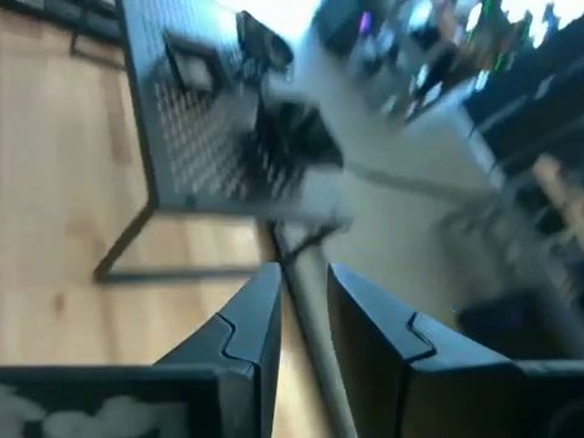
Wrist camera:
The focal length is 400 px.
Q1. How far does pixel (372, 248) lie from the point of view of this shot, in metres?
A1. 2.327 metres

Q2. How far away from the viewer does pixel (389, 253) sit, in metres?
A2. 2.427 metres

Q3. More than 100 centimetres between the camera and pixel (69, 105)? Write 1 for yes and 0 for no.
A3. 0

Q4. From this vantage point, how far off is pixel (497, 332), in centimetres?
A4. 239.0 centimetres

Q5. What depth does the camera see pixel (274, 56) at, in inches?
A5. 18.0 inches

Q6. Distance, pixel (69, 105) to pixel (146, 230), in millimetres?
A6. 176 millimetres

